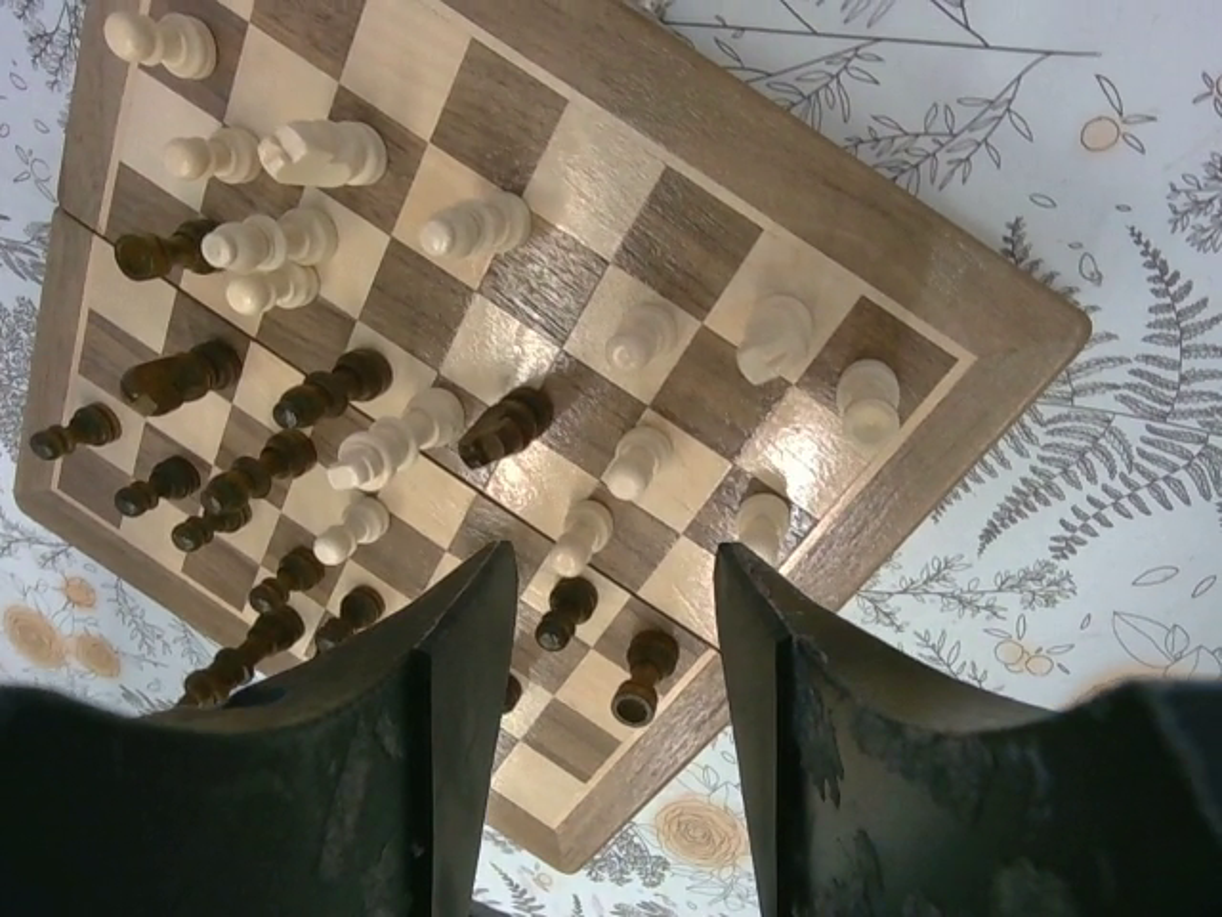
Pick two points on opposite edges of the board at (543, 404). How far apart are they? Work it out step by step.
Real size ≈ 28.6 cm
Opposite edges: (76, 89), (839, 604)
Apparent size = √((839 − 76)² + (604 − 89)²) = 921 px
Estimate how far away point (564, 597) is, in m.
0.248
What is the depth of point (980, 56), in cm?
18.9
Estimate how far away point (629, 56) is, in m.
0.187
